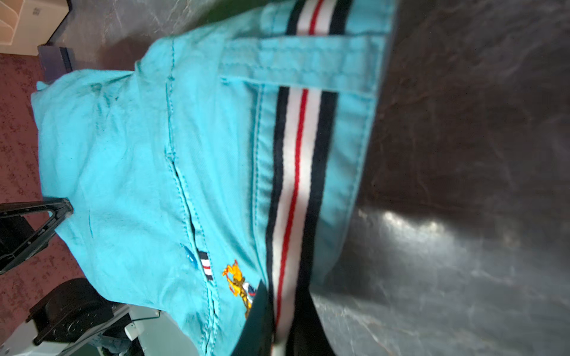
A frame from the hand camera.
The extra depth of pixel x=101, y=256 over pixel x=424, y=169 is 12.0 centimeters.
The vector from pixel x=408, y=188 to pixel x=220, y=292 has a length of 15.0 centimeters.
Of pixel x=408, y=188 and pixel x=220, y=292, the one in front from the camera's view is pixel x=408, y=188.
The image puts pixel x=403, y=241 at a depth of 11.9 centimeters.
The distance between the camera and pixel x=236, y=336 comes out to 15.8 centimeters.
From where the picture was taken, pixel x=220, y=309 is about 16.5 centimeters away.
